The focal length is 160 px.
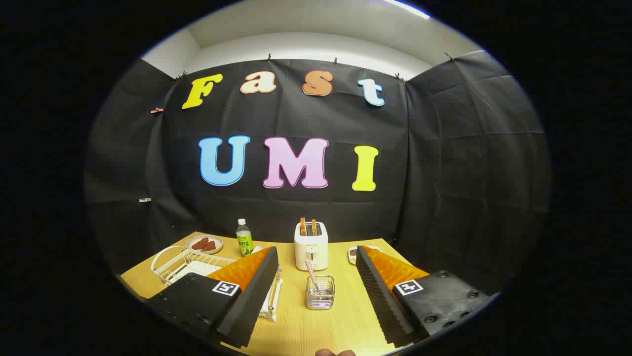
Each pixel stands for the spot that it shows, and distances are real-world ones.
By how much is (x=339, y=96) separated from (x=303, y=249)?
0.93 metres

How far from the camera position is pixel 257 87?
744mm

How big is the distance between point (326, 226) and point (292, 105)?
31.15 inches

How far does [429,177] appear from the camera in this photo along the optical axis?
79.3 cm

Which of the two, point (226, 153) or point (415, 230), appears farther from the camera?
point (415, 230)

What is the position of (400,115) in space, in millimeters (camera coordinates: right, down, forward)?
(547, -539, 908)

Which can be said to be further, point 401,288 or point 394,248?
point 394,248

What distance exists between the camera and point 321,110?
2.683 ft

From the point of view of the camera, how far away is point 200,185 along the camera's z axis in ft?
2.39

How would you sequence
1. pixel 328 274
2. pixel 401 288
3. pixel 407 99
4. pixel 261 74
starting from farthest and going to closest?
1. pixel 407 99
2. pixel 261 74
3. pixel 328 274
4. pixel 401 288

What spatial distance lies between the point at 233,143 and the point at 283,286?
2.574 ft

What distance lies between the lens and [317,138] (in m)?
0.82

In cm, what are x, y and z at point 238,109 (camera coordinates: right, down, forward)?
(-46.3, -48.8, 73.2)

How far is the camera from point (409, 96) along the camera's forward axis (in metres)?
0.86

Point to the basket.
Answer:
(320, 293)

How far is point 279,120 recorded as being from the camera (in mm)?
779

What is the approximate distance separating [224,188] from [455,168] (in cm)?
124.0

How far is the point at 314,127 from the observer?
81.6cm
